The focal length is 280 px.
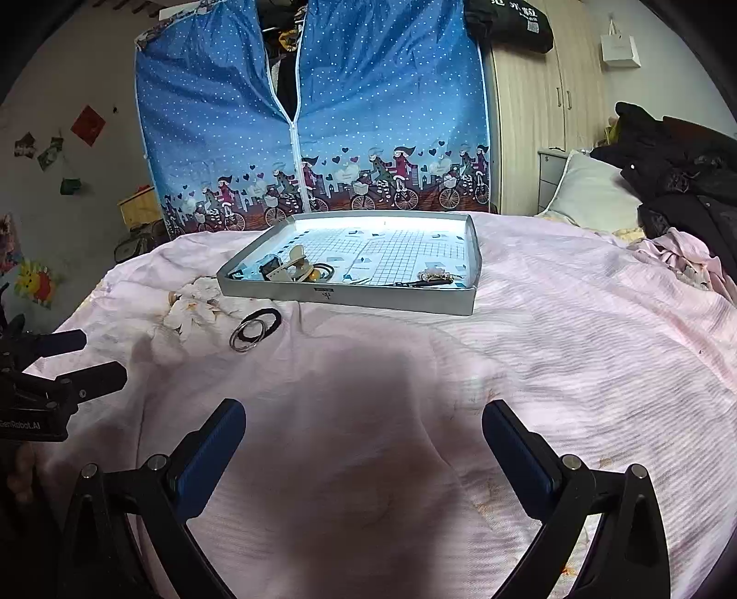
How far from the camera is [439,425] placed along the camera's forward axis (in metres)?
0.176

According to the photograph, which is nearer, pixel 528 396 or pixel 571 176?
pixel 528 396

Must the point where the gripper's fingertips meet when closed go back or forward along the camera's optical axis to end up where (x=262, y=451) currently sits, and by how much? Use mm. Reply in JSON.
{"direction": "forward", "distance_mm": 31}

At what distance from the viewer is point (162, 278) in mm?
433

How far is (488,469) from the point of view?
0.141 m

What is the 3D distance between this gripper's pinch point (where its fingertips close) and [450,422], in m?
0.081

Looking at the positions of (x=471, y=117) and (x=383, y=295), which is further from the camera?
(x=471, y=117)

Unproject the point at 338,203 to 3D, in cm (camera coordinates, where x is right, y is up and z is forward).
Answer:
(-10.0, 46.7, 105.7)

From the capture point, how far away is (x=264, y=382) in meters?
0.236

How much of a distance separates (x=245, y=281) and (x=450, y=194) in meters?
0.980

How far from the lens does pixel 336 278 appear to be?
374 millimetres

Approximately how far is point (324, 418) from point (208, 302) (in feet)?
0.917

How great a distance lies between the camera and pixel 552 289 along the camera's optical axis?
0.916 feet

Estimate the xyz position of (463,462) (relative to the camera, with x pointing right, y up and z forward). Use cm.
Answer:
(6.0, -8.5, 14.9)

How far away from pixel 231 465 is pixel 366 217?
0.466 metres

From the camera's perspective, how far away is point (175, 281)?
0.418 m

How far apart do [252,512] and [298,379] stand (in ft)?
0.411

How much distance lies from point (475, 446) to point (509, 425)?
8.7cm

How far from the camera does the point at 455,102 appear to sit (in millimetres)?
803

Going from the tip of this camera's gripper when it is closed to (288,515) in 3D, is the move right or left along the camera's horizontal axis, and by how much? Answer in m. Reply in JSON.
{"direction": "left", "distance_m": 0.043}

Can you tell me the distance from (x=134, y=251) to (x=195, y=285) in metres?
1.147

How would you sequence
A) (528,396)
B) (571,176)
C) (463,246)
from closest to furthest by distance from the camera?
(528,396) < (463,246) < (571,176)

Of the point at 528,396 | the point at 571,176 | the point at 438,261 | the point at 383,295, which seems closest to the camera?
the point at 528,396

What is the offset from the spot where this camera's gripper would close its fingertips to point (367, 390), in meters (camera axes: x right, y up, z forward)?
(0.002, -0.016, 0.085)

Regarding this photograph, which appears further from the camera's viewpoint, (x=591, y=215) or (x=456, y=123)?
(x=456, y=123)

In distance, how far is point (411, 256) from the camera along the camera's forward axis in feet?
1.303

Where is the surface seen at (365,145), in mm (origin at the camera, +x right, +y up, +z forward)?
(4, 656, 912)
